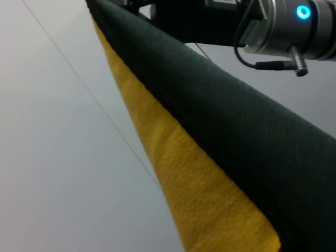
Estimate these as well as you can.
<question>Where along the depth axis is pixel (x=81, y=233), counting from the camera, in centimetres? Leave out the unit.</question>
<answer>56.2</answer>
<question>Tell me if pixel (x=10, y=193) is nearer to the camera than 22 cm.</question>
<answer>No</answer>
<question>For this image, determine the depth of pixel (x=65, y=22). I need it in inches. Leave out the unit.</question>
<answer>33.3</answer>
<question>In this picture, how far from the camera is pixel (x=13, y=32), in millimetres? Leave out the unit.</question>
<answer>758</answer>
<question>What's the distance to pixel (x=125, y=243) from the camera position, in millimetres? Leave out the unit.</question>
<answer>584</answer>
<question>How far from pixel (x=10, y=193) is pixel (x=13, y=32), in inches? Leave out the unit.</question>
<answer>14.7</answer>
